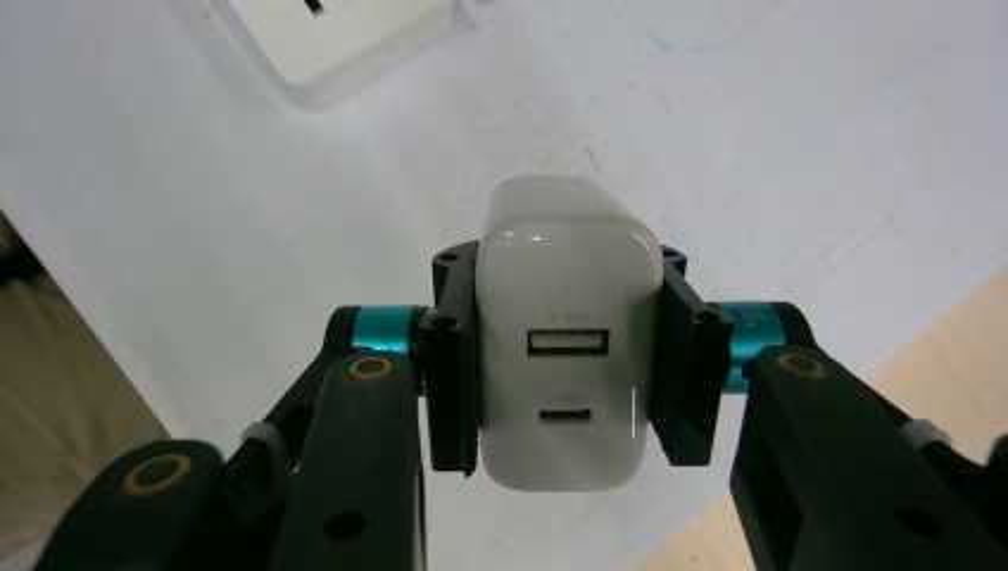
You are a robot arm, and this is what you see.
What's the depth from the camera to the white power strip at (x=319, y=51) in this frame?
8.6 in.
